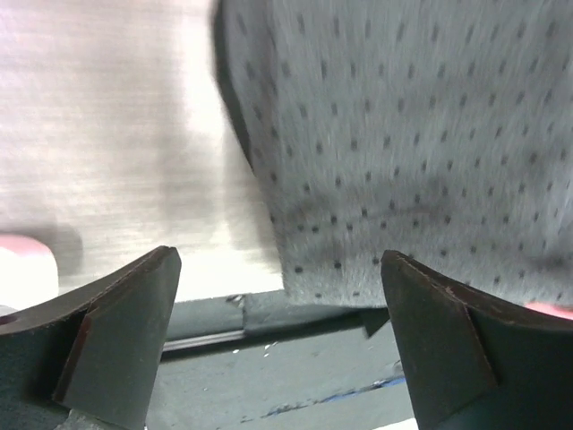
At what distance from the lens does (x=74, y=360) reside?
75mm

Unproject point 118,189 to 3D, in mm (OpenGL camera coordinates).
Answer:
(-92, 15, -190)

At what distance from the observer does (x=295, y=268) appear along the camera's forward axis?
0.215 metres

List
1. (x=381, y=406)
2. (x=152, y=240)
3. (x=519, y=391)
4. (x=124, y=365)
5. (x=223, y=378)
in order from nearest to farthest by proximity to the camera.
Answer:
(x=519, y=391) → (x=124, y=365) → (x=152, y=240) → (x=223, y=378) → (x=381, y=406)

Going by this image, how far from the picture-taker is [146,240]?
0.662 ft

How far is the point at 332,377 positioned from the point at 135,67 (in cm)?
24.9

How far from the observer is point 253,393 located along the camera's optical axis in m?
0.252

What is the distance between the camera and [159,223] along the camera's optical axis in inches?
7.94

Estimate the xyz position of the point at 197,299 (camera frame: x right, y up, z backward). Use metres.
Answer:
(-0.057, -0.052, -0.222)

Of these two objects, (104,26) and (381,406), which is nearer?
(104,26)

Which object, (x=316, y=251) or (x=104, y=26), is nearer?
(x=104, y=26)

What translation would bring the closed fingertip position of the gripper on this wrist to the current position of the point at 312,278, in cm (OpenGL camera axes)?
(1.9, -2.0, -6.8)

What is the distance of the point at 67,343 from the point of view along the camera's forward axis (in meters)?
0.073

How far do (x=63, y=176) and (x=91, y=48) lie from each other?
65 millimetres

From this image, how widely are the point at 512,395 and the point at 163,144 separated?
182mm

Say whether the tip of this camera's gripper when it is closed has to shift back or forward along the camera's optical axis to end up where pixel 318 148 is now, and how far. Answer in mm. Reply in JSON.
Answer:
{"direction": "forward", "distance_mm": 50}

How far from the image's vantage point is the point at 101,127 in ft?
0.589

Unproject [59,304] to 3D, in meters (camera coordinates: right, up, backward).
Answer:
(-0.057, -0.022, -0.087)

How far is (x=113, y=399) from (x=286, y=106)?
0.153m

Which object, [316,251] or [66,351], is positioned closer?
[66,351]

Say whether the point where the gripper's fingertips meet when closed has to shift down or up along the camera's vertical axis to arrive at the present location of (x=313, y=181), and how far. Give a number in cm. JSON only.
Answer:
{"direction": "up", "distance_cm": 3.9}

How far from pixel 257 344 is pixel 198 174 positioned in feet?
0.410

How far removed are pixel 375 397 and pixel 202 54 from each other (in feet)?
0.941

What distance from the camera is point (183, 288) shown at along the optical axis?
21.7 centimetres

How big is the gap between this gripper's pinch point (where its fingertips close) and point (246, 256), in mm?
79

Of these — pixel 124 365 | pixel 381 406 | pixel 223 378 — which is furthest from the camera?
pixel 381 406

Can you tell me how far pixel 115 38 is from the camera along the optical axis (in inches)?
6.74
